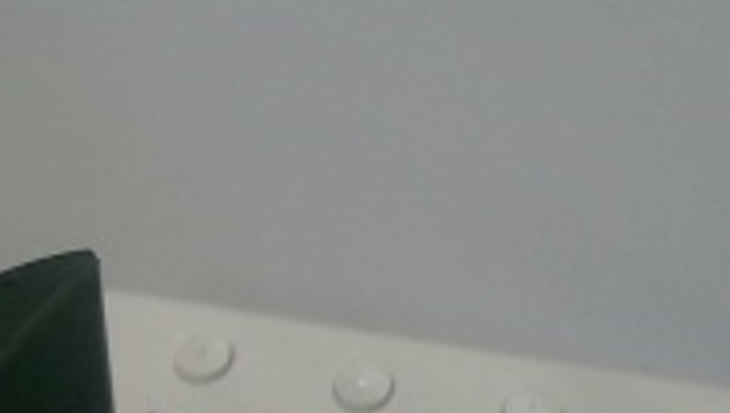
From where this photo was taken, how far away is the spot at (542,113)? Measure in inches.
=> around 13.2 in
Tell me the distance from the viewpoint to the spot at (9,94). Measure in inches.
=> around 13.7 in
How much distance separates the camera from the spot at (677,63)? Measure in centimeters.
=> around 36.0 cm
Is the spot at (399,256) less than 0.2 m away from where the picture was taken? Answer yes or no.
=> no
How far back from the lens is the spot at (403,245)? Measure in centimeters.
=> around 28.5 cm
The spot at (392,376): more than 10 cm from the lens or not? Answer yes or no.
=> yes
